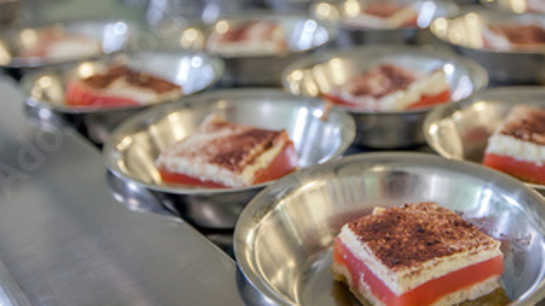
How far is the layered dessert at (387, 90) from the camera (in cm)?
47.3
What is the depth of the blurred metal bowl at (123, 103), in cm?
51.3
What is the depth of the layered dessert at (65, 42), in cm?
60.8
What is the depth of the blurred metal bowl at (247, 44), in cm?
61.4
